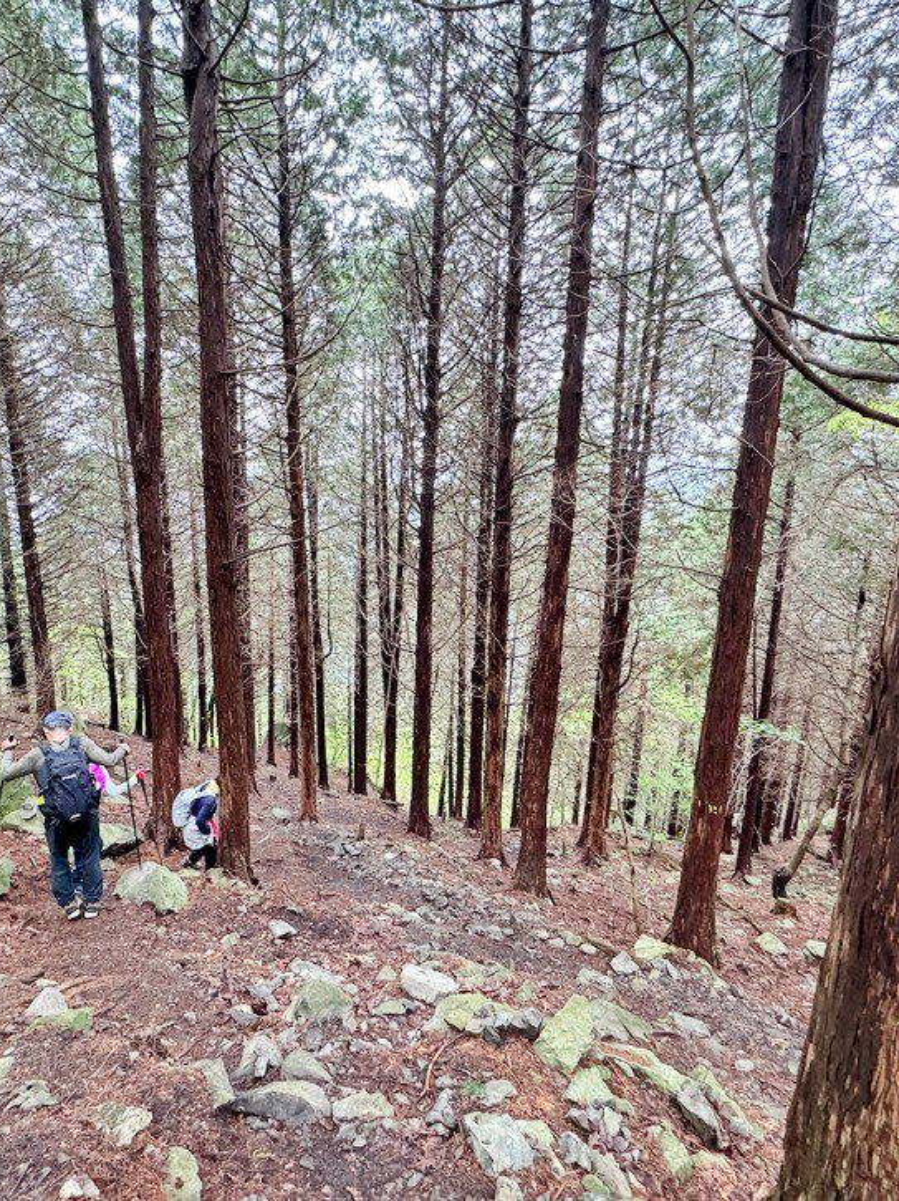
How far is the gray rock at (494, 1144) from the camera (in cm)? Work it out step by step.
Endpoints: (467, 1142), (531, 1143)
True size ≈ 29.6 cm
Apparent size = sqrt((531 - 467)^2 + (1143 - 1142)^2) = 64 px
Focal length ≈ 610 px
Depth = focal length * true size / apparent size = 610 * 29.6 / 64 = 282.1 cm
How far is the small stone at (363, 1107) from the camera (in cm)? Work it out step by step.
Endpoints: (331, 1109), (393, 1107)
True size ≈ 30.4 cm
Apparent size = sqrt((393 - 331)^2 + (1109 - 1107)^2) = 62 px
Depth = focal length * true size / apparent size = 610 * 30.4 / 62 = 299.1 cm
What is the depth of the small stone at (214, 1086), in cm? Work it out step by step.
Endpoints: (204, 1059), (228, 1105)
True size ≈ 26.4 cm
Apparent size = sqrt((228 - 204)^2 + (1105 - 1059)^2) = 52 px
Depth = focal length * true size / apparent size = 610 * 26.4 / 52 = 309.7 cm
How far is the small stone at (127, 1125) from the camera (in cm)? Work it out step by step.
Endpoints: (94, 1123), (151, 1123)
True size ≈ 25.0 cm
Apparent size = 151 - 94 = 57 px
Depth = focal length * true size / apparent size = 610 * 25.0 / 57 = 267.5 cm
